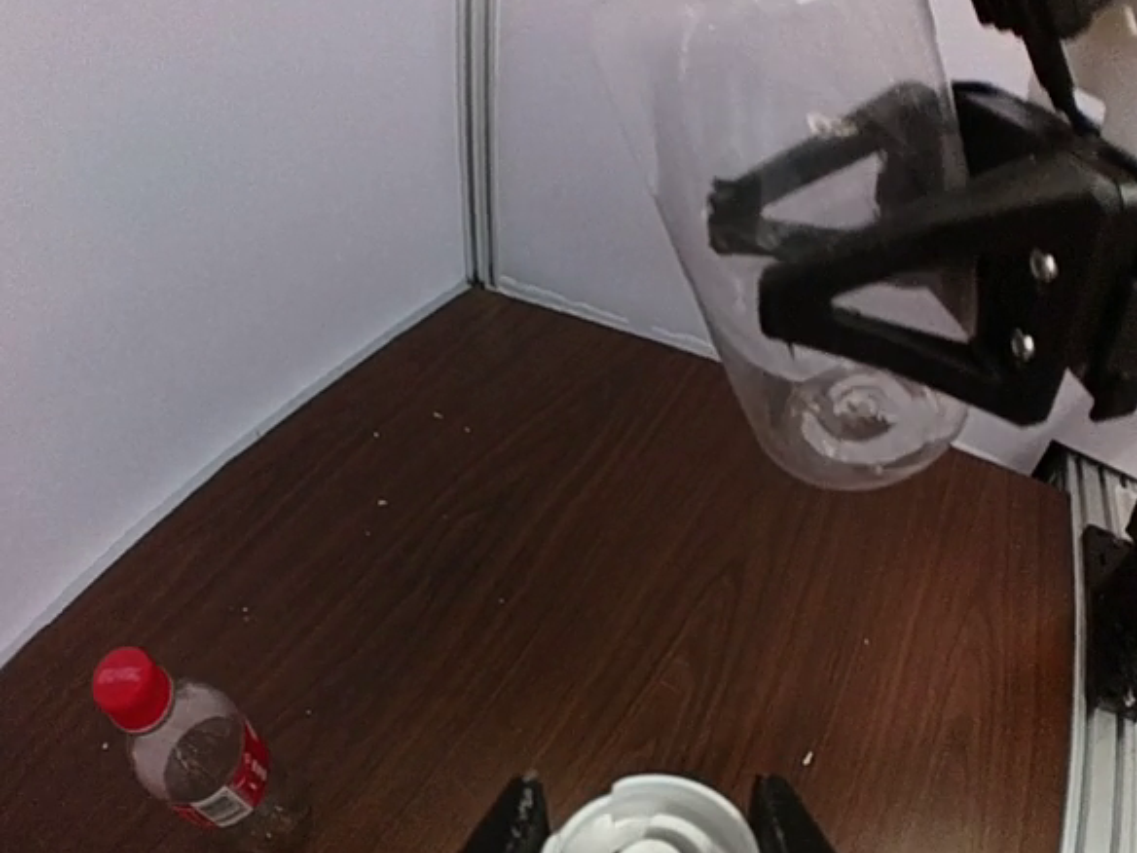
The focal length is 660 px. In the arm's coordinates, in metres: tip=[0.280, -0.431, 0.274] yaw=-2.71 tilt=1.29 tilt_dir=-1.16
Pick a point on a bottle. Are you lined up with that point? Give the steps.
Bottle: pixel (197, 754)
Spot straight below the gripper: (647, 807)
Gap right in the picture ≈ -0.181 m
Gap up in the picture ≈ 0.048 m
Picture right, in the arm's axes = (cos(yaw), sin(yaw)) = (cos(-2.71), sin(-2.71)) = (-0.908, -0.418)
Picture up, in the arm's axes = (-sin(yaw), cos(yaw)) = (0.418, -0.908)
Move = gap right · picture right + gap up · picture up = -0.181 · (-0.908, -0.418) + 0.048 · (0.418, -0.908) = (0.184, 0.032) m
Goal = tip + move = (0.280, -0.431) + (0.184, 0.032) = (0.464, -0.399) m
Distance to move = √(0.184² + 0.032²) = 0.187 m
Lined up (within 0.02 m)? 0.187 ≥ 0.02, so no
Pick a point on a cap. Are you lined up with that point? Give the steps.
Cap: pixel (131, 690)
Spot straight below the gripper: (647, 807)
Gap right in the picture ≈ -0.190 m
Gap up in the picture ≈ 0.050 m
Picture right, in the arm's axes = (cos(yaw), sin(yaw)) = (cos(-2.71), sin(-2.71)) = (-0.908, -0.418)
Picture up, in the arm's axes = (-sin(yaw), cos(yaw)) = (0.418, -0.908)
Move = gap right · picture right + gap up · picture up = -0.190 · (-0.908, -0.418) + 0.050 · (0.418, -0.908) = (0.193, 0.034) m
Goal = tip + move = (0.280, -0.431) + (0.193, 0.034) = (0.473, -0.397) m
Distance to move = √(0.193² + 0.034²) = 0.196 m
Lined up (within 0.02 m)? 0.196 ≥ 0.02, so no
